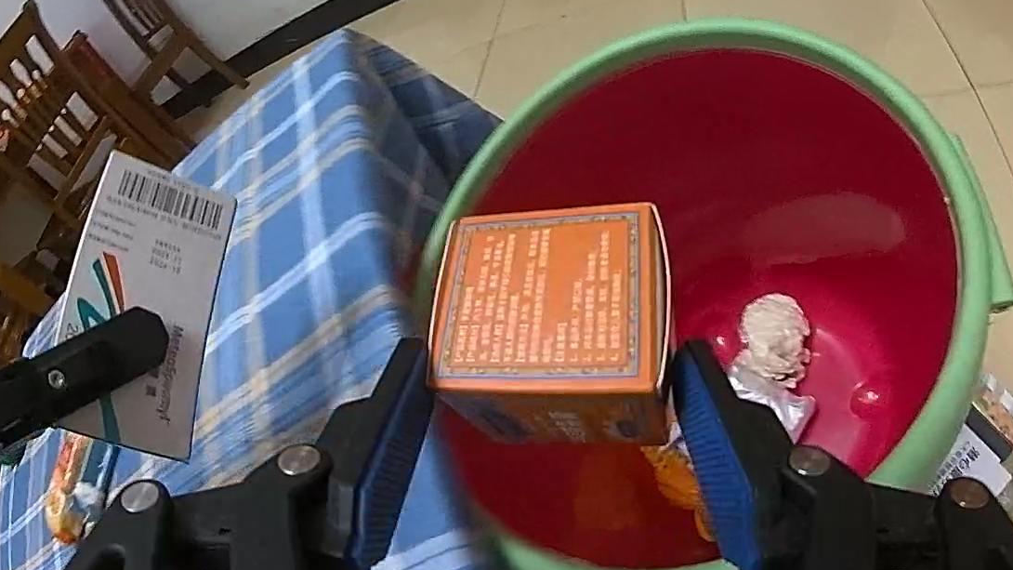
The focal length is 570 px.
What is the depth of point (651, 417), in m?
0.108
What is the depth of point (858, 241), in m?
0.302
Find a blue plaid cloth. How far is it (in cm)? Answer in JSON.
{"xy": [340, 163], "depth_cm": 28.9}
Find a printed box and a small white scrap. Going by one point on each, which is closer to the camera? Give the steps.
Printed box: pixel (551, 306), depth ~ 11.4 cm
Small white scrap: pixel (773, 323), depth ~ 37.6 cm
Depths: 11.4 < 37.6
Closer to the camera: printed box
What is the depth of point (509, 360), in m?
0.109
